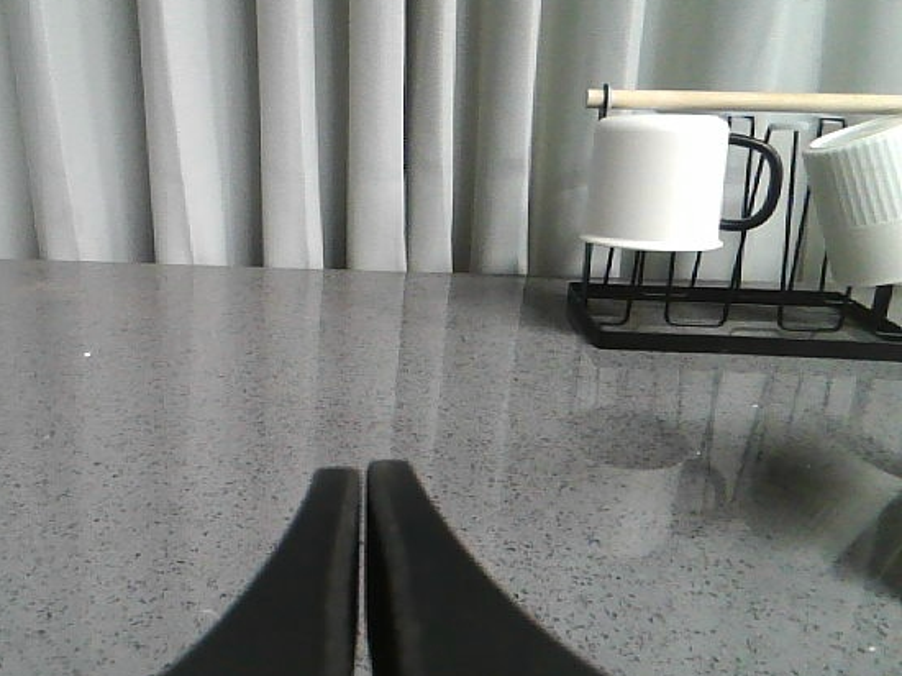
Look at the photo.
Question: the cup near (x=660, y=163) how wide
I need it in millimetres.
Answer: Somewhere near 86 mm.

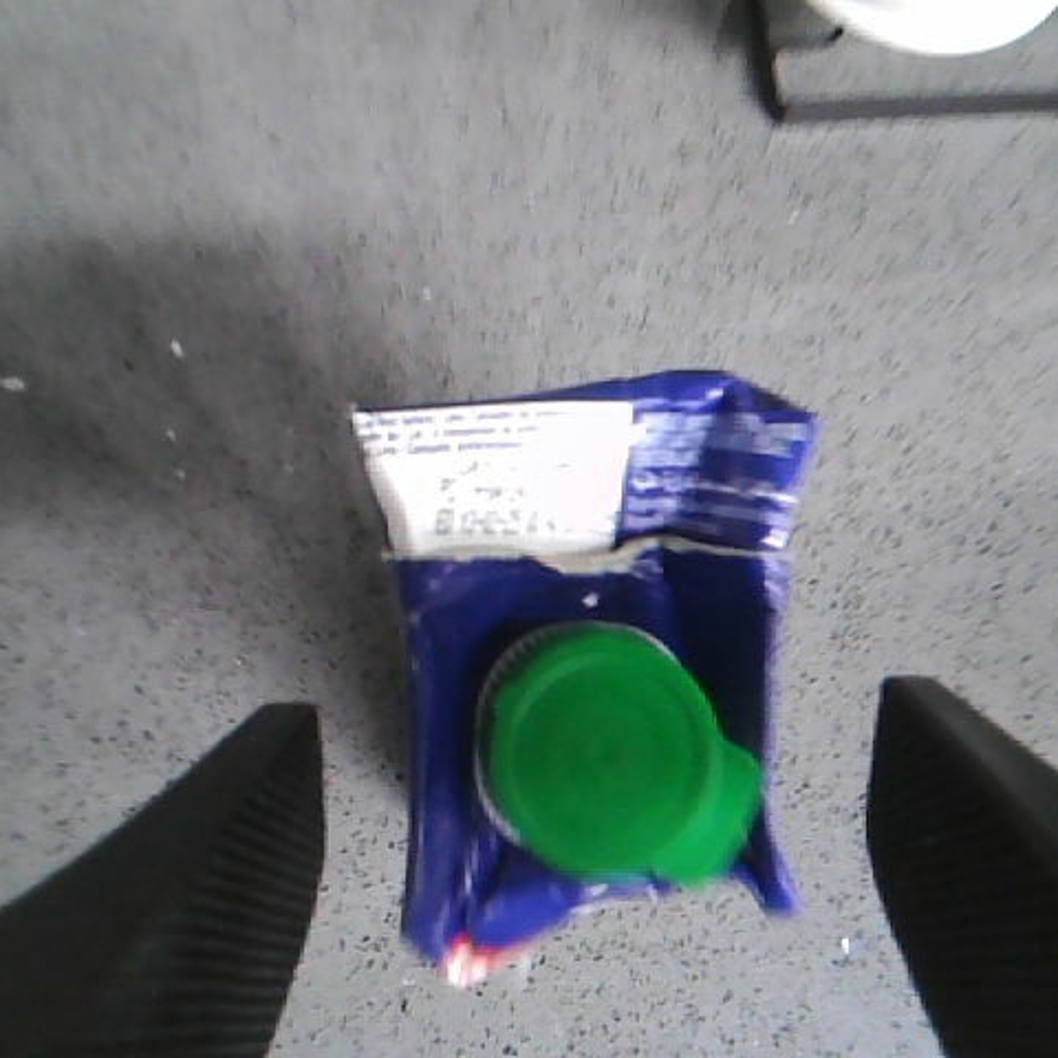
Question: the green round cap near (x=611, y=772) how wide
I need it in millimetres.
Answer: Somewhere near 38 mm.

